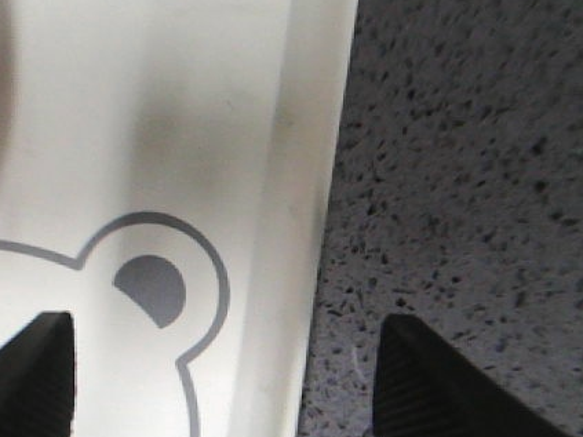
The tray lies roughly 3.0 inches from the fingertips.
